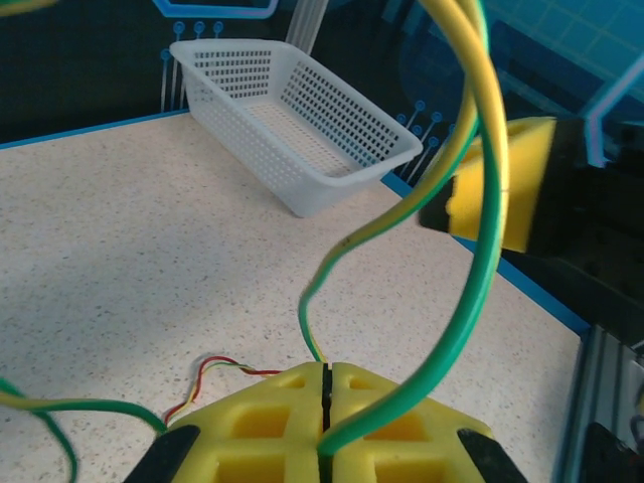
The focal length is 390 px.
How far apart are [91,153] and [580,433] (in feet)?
2.307

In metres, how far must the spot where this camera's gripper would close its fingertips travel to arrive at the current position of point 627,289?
0.129

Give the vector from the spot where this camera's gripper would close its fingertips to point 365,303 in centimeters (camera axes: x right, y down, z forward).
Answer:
(5.4, 4.5, 40.3)

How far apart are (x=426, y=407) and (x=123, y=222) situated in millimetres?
456

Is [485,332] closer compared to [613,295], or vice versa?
[485,332]

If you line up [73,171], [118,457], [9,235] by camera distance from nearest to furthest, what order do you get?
[118,457], [9,235], [73,171]

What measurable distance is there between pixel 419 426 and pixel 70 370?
1.166 ft

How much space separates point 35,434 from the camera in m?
0.290

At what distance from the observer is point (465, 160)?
0.152 meters

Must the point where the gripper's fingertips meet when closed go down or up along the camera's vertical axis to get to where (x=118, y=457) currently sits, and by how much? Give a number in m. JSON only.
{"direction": "down", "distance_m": 0.132}

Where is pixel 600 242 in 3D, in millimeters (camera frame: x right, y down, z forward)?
(113, 0, 158)

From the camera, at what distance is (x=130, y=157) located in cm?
52.7

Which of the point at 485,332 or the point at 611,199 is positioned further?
the point at 485,332

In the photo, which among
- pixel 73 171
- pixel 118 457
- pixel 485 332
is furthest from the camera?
pixel 485 332

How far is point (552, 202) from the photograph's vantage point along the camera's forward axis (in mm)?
164

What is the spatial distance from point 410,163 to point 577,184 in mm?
589

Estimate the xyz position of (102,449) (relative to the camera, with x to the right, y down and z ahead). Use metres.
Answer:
(-0.169, 0.160, 0.298)

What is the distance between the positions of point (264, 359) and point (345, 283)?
15.7cm

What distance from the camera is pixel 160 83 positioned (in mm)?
603

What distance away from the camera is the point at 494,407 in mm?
453

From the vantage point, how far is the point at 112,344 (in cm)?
35.3

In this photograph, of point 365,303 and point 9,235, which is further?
point 365,303

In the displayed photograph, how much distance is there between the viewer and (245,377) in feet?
1.232

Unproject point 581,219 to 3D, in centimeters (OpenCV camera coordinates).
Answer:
(11.1, -0.9, 16.5)

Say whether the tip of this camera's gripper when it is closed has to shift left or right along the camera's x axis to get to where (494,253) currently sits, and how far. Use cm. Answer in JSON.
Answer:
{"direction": "right", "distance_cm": 2.0}

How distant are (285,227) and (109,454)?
32.3cm

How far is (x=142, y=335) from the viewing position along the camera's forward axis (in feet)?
1.210
